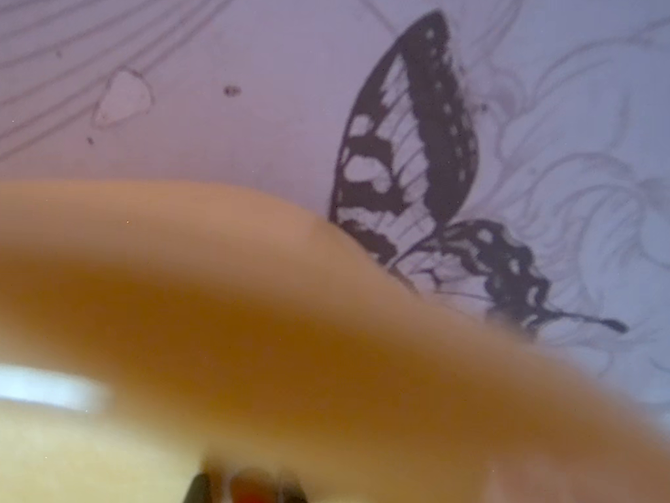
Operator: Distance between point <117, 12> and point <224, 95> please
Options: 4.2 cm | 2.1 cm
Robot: 2.1 cm
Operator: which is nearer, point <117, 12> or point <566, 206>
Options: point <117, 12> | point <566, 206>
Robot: point <117, 12>
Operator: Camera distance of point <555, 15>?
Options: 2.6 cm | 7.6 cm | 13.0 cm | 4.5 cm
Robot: 7.6 cm
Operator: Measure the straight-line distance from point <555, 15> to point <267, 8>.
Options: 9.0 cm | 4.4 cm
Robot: 4.4 cm
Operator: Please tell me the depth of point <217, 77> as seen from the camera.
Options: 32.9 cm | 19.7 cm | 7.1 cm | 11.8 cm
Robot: 7.1 cm
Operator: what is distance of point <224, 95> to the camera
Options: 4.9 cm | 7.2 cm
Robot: 7.2 cm
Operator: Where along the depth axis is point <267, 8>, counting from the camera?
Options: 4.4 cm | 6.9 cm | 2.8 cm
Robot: 6.9 cm
